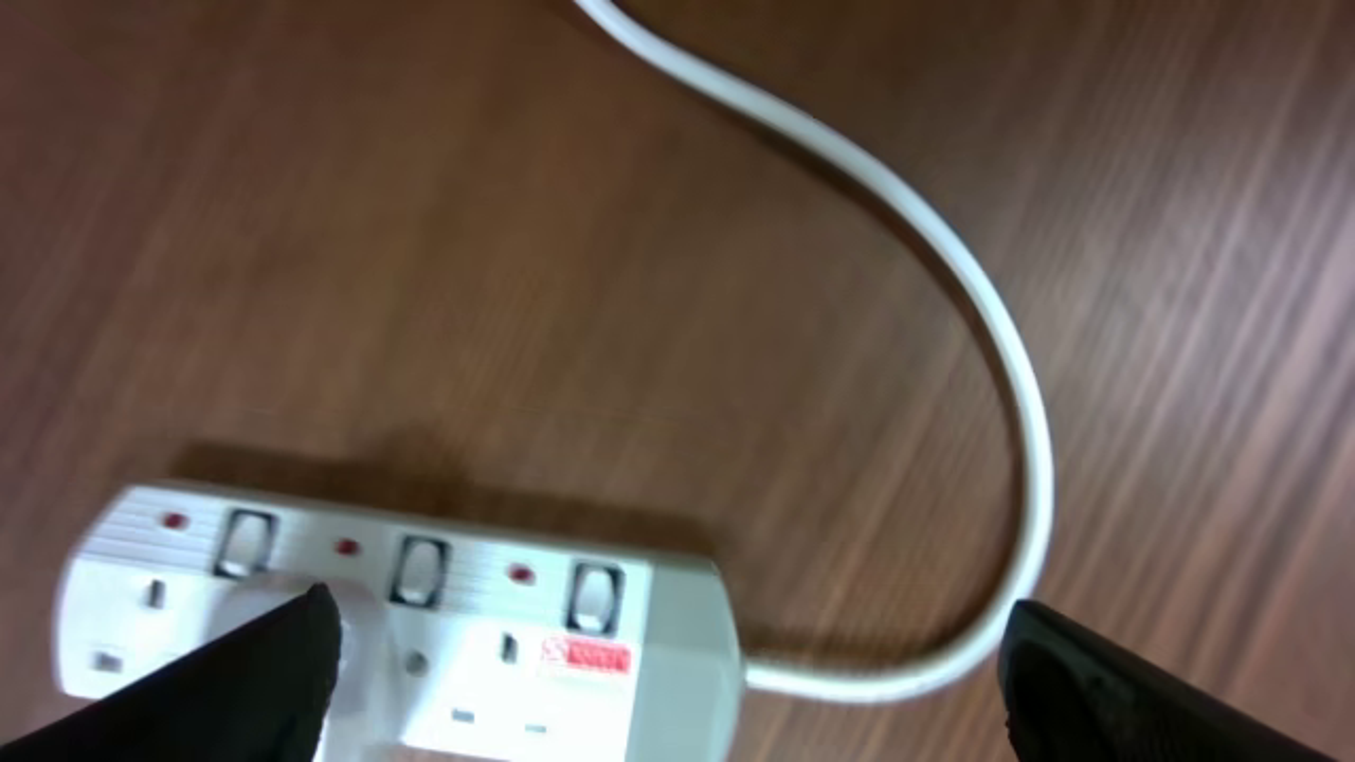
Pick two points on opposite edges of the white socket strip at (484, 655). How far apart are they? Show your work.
True span ≈ 20.7 cm
Edges: (60, 591), (740, 694)
Span in pixels = √((740 - 60)² + (694 - 591)²) = 688 px
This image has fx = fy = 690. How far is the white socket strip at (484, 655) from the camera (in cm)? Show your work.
Distance from the camera = focal length · true span / span in pixels = 690 · 20.7 / 688 = 20.8 cm
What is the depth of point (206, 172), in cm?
22.6
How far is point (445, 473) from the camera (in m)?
0.229
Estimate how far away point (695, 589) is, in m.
0.213
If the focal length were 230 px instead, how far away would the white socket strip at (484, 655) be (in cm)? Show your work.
Distance from the camera = focal length · true span / span in pixels = 230 · 20.7 / 688 = 6.9 cm
